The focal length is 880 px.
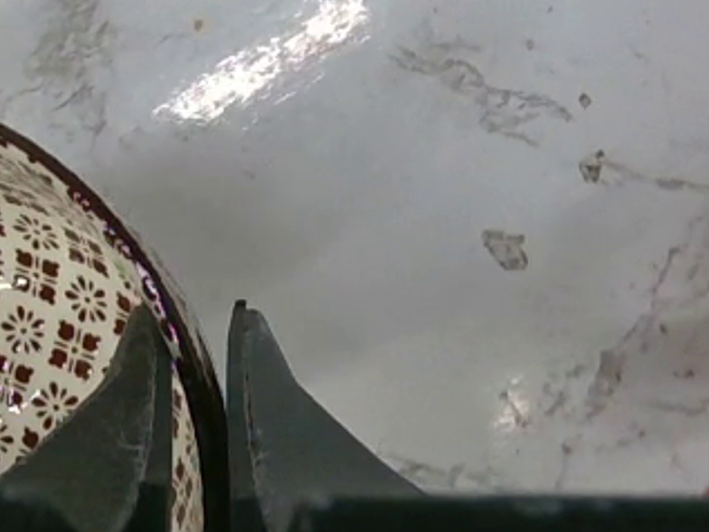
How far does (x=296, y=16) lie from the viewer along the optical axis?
197mm

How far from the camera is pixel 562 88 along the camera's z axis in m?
0.194

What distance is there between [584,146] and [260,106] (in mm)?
71

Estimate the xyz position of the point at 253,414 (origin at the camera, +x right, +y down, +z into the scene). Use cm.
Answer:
(-1.1, 1.7, 9.8)

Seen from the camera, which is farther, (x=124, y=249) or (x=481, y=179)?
(x=481, y=179)

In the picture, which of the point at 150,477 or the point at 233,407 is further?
the point at 233,407

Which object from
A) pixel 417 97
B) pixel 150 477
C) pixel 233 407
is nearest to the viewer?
pixel 150 477

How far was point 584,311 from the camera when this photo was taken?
19.9 cm

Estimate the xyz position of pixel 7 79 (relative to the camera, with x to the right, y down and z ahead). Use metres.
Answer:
(-0.085, -0.046, 0.204)

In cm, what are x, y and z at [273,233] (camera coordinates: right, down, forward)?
(-1.9, -0.8, 20.3)

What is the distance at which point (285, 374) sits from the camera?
113 mm

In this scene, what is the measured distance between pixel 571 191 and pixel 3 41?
138 millimetres

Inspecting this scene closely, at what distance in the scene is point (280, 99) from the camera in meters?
0.199

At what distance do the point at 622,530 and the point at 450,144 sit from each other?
166 millimetres

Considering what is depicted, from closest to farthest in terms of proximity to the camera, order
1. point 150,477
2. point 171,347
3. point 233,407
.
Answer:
point 150,477 → point 233,407 → point 171,347

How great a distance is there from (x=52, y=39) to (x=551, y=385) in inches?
5.55

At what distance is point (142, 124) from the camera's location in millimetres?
202

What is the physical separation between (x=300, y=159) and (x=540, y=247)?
0.056 metres

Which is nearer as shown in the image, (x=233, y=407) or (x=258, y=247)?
(x=233, y=407)

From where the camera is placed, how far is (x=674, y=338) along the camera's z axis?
19.8 cm

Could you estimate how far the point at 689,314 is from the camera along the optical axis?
0.648ft

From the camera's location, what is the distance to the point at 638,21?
191mm

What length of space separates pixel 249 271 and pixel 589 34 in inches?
3.57
